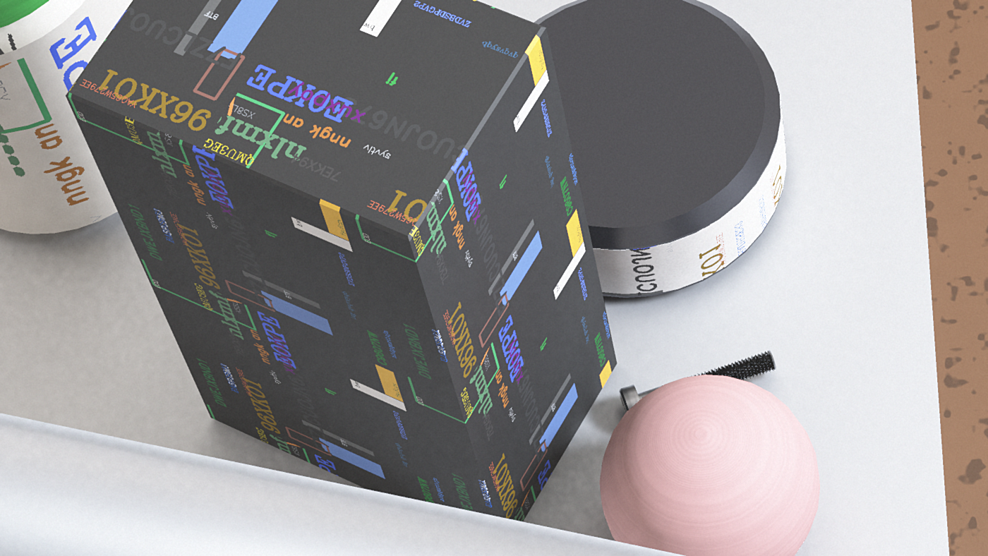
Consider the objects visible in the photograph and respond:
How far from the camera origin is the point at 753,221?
2.906 feet

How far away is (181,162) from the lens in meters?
0.751

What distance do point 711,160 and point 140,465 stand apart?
0.450 metres

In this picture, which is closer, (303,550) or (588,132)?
(303,550)

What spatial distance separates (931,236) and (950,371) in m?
0.055

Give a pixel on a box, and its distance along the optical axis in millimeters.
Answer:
(361, 232), 730 millimeters

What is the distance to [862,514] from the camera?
853 millimetres

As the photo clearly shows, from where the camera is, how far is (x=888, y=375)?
87.3 centimetres

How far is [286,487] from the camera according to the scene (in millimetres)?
444

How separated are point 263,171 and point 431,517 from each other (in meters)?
0.296

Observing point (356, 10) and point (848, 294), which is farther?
point (848, 294)

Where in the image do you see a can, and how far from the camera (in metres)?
(667, 137), 0.879 metres

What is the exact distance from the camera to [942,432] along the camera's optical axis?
3.602 ft

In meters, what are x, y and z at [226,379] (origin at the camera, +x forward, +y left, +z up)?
(0.860, 0.071, -0.027)

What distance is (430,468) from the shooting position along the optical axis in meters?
0.836

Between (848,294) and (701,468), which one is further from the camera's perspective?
(848,294)

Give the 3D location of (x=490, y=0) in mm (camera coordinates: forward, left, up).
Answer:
(953, 1, 82)

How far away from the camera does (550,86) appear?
2.498 ft

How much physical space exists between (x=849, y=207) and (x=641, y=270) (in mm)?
66
